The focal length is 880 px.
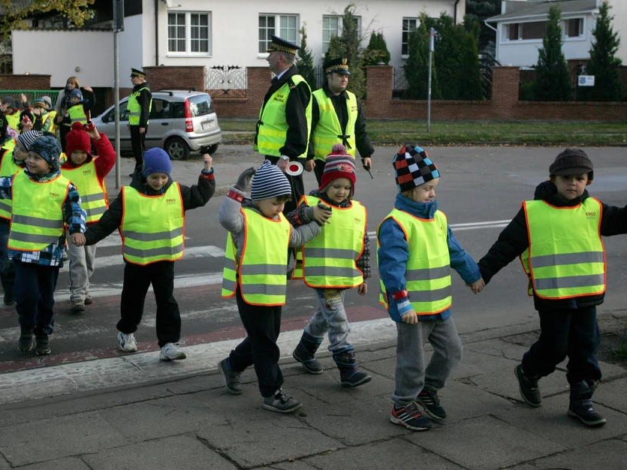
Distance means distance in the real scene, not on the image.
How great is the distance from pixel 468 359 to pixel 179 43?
30783 mm

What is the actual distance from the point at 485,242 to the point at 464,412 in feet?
19.4

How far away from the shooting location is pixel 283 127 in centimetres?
898

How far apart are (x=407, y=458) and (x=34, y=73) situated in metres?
31.3

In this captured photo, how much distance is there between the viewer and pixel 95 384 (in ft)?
19.5

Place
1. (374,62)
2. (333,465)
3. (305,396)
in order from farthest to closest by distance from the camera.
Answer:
1. (374,62)
2. (305,396)
3. (333,465)

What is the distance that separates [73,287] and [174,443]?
3665 millimetres

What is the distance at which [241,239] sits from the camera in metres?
5.29

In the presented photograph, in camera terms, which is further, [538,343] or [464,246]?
[464,246]

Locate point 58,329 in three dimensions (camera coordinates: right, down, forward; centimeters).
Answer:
(-216, 81, 738)

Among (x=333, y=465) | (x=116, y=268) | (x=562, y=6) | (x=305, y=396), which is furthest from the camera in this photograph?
(x=562, y=6)

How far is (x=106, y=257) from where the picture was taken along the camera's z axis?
34.1 ft

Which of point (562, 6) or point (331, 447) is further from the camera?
point (562, 6)

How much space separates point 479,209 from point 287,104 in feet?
18.4

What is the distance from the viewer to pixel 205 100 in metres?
21.3

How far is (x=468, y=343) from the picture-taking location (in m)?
6.89

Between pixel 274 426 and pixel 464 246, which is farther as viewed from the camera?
pixel 464 246

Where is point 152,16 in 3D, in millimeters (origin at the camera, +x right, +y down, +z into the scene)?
(-6341, -8569, 34221)

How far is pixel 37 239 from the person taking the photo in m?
6.45

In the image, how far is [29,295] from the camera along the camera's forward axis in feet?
21.2

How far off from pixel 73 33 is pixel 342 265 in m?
31.5

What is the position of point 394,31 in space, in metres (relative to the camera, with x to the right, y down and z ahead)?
(3.66, -9.18, 39.67)

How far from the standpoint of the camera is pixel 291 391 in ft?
18.9
